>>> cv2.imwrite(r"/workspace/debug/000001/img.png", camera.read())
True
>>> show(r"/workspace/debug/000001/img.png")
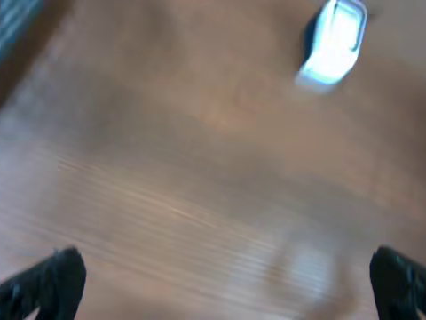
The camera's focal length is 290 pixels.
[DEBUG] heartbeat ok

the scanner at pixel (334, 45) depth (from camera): 503mm
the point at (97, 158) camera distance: 376mm
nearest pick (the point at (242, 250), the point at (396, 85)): the point at (242, 250)
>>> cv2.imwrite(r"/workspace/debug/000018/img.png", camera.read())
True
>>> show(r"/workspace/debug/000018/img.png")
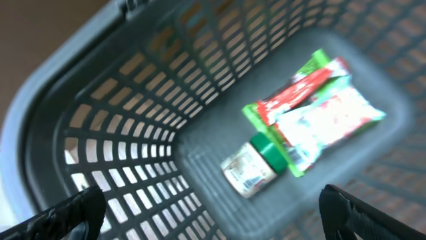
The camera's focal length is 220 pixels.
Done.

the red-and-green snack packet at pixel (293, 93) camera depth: 332mm
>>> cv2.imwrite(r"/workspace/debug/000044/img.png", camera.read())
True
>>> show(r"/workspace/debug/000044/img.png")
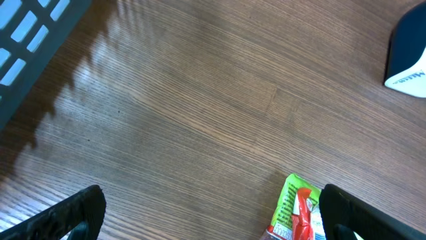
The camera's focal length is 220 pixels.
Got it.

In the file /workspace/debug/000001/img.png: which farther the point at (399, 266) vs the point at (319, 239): the point at (319, 239)
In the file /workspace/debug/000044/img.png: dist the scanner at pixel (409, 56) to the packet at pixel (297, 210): 249mm
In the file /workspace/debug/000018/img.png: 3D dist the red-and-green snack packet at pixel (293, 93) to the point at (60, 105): 295mm
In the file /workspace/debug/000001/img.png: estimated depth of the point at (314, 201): 488mm
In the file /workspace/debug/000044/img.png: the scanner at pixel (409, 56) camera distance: 282mm
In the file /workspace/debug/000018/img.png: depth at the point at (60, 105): 174mm
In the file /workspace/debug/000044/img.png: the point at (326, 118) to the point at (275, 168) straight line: 103mm
